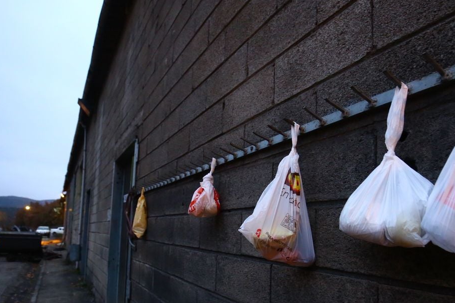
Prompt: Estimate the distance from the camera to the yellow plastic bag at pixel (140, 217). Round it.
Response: 3.0 meters

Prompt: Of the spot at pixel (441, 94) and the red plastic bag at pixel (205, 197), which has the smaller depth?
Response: the spot at pixel (441, 94)

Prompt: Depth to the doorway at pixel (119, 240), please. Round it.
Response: 4.4 meters

